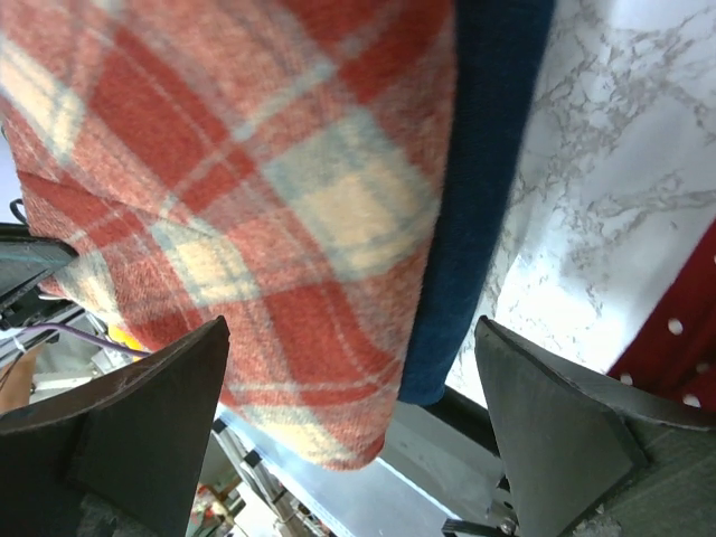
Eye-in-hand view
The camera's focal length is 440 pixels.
[INFO] the navy garment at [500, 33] left-right relation to gripper: right
[INFO] the navy garment forward distance from tips along the gripper's axis: 4.1cm
[INFO] the plaid cloth at [235, 159] left or right of hand: left
